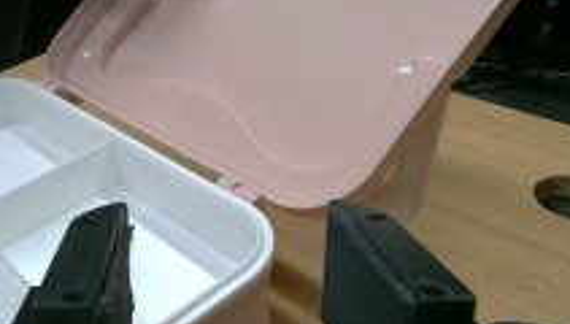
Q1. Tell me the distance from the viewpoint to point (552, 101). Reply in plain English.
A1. 1832 mm or so.

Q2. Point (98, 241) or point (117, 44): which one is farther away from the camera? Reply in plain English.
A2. Point (117, 44) is deeper.

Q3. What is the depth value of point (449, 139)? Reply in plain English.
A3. Close to 485 mm.

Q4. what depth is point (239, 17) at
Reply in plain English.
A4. Somewhere near 329 mm.

